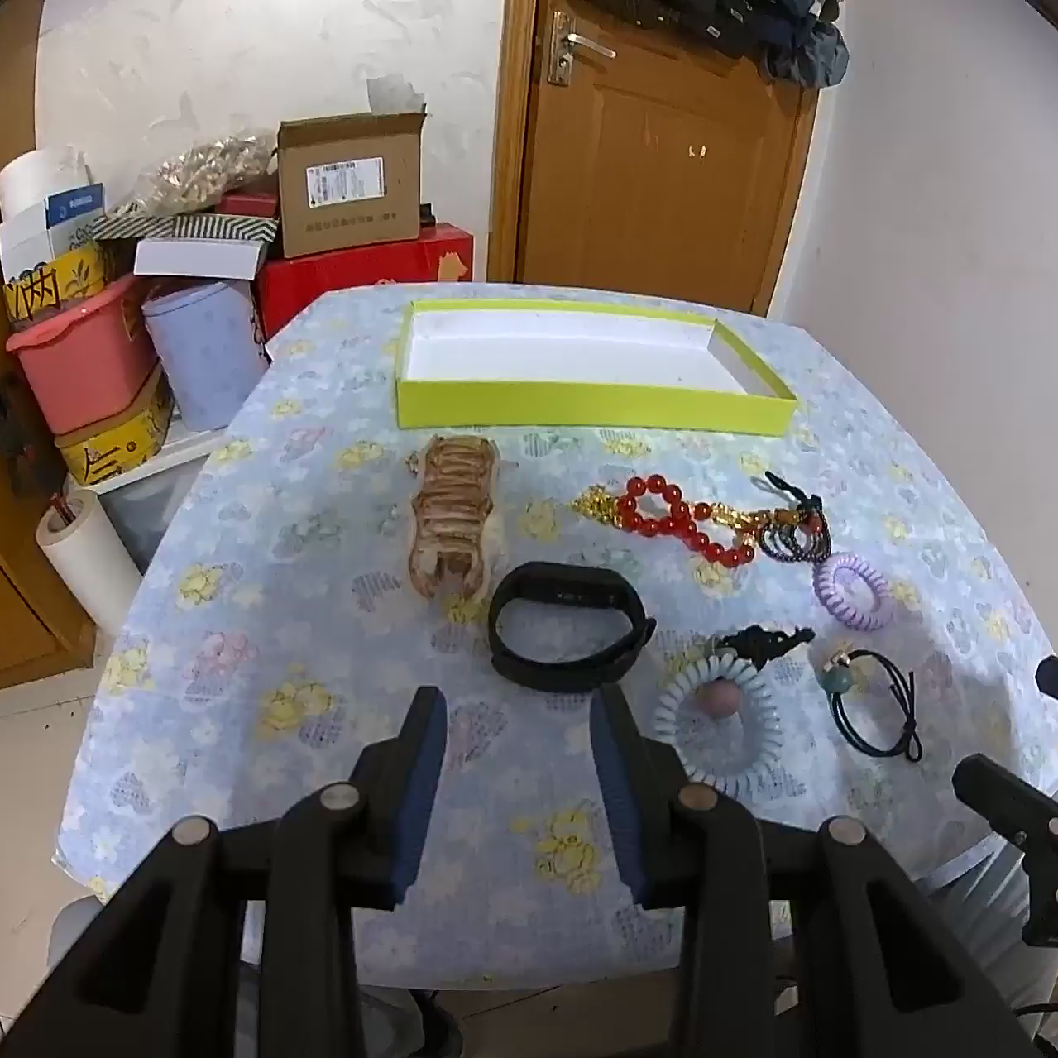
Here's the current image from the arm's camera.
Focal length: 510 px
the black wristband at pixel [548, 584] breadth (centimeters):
7
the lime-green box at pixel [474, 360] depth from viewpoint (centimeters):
37
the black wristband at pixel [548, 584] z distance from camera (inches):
8
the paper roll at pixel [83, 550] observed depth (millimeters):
593
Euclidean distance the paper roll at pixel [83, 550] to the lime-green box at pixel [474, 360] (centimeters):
70
